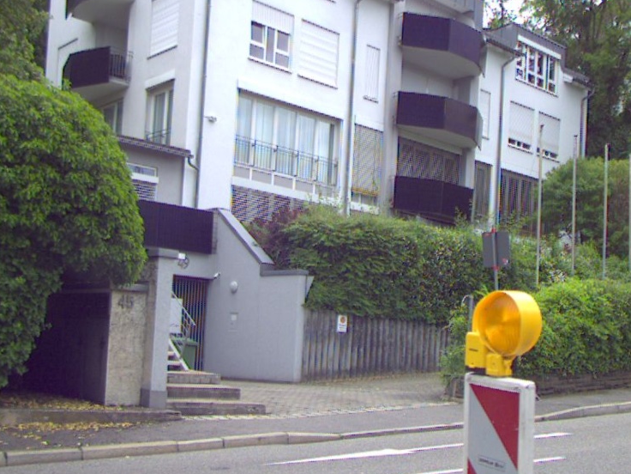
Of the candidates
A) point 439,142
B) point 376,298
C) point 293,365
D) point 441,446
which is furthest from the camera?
point 439,142

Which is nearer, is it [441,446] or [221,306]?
[441,446]

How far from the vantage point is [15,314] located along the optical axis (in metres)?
10.1

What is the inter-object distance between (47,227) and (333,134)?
20.2m

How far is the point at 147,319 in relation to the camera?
39.5ft

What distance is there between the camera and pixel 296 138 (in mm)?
28705

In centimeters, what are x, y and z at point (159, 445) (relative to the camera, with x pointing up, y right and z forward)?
(-237, -187, 978)

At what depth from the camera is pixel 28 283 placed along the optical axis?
10148 millimetres

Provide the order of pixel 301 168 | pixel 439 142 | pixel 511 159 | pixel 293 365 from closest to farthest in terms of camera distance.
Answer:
pixel 293 365 < pixel 301 168 < pixel 439 142 < pixel 511 159

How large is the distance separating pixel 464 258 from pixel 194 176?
8.20 metres

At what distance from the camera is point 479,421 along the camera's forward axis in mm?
2863

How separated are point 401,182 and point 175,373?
17.6 m

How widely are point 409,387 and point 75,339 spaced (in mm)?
6929

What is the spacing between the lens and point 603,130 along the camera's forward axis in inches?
1706

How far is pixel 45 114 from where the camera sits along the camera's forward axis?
964 cm

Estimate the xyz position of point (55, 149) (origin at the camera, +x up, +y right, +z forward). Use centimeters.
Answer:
(95, -299, 964)

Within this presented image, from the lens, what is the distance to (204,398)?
12497mm

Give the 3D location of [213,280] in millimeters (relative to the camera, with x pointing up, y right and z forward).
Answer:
(-1141, -2850, 23041)

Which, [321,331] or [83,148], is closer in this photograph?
[83,148]

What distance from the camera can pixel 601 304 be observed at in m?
17.5

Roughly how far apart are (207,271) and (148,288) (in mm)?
11005

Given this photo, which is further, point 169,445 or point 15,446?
point 169,445

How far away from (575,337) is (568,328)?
266 mm
